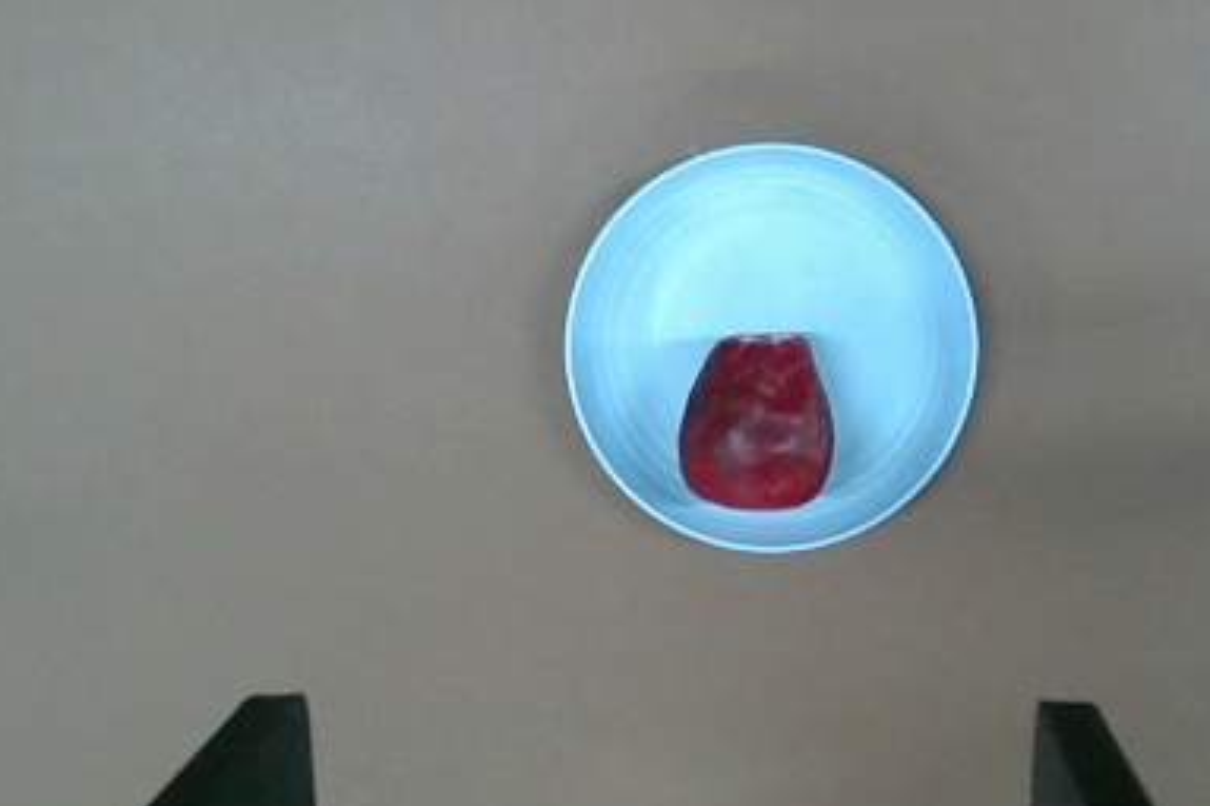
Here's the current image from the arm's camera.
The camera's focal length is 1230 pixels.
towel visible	false
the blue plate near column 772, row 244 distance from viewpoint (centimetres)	61
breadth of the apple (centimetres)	7
